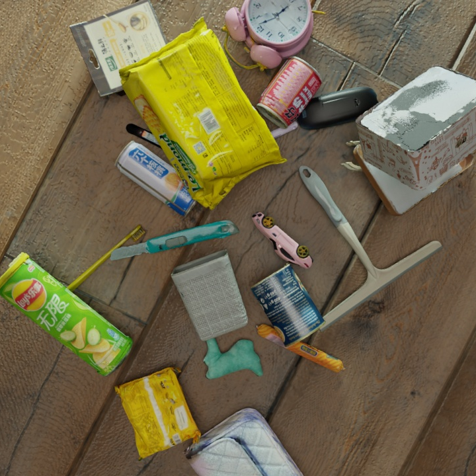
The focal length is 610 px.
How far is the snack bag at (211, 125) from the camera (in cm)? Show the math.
Opposite edges: (160, 48), (243, 179)
Actual size across the view ≈ 22.9 cm
Apparent size = √((243 - 160)² + (179 - 48)²) = 155 px
Distance = focal length × actual size / apparent size = 610 × 22.9 / 155 = 90.1 cm
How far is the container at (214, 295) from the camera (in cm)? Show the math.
Opposite edges: (197, 259), (225, 334)
Actual size across the view ≈ 12.4 cm
Apparent size = √((225 - 197)² + (334 - 259)²) = 80 px
Distance = focal length × actual size / apparent size = 610 × 12.4 / 80 = 94.5 cm
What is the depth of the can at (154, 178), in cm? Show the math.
Opposite edges: (120, 152), (194, 205)
Actual size across the view ≈ 14.1 cm
Apparent size = √((194 - 120)² + (205 - 152)²) = 91 px
Distance = focal length × actual size / apparent size = 610 × 14.1 / 91 = 94.5 cm
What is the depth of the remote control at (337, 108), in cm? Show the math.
Opposite edges: (296, 119), (378, 99)
Actual size across the view ≈ 13.4 cm
Apparent size = √((378 - 296)² + (119 - 99)²) = 84 px
Distance = focal length × actual size / apparent size = 610 × 13.4 / 84 = 97.3 cm
